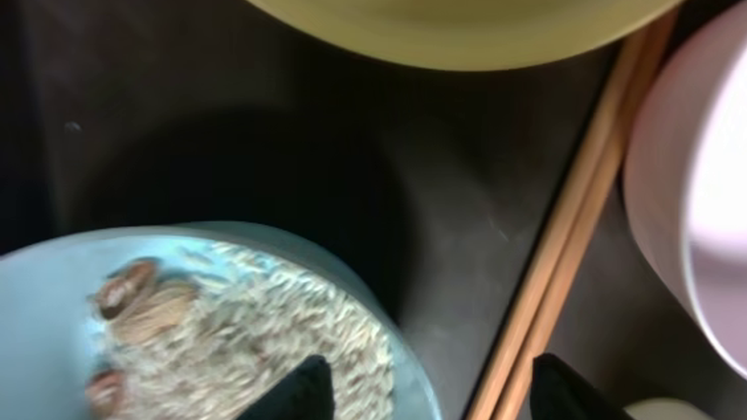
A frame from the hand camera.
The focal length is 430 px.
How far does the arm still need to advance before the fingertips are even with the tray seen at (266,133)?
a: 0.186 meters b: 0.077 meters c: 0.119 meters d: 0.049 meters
d: 0.049 meters
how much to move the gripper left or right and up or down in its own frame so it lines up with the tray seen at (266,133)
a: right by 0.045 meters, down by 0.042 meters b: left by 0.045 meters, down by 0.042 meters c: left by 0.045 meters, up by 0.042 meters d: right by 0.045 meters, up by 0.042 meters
c: left by 0.045 meters, up by 0.042 meters
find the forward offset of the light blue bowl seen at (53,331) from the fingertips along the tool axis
0.012 meters
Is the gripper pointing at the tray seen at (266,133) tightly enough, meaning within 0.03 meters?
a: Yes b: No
b: No
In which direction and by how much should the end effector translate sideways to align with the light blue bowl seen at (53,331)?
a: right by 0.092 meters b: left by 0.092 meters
b: left by 0.092 meters
